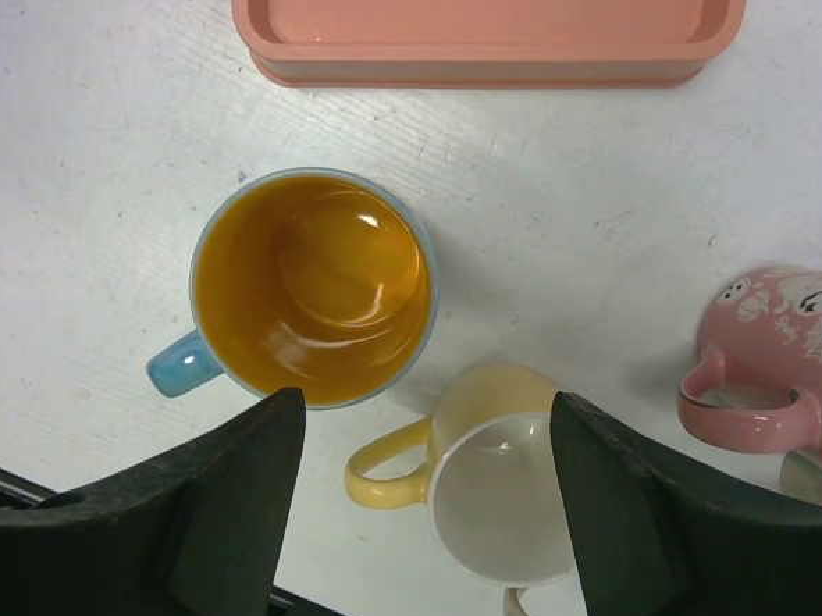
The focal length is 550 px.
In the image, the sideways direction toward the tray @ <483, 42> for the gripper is right.
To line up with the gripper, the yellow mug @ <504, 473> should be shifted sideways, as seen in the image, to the left.
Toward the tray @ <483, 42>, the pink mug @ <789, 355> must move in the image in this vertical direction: up.
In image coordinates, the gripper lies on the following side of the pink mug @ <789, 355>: left.
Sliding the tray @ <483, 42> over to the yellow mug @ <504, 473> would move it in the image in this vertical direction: down.
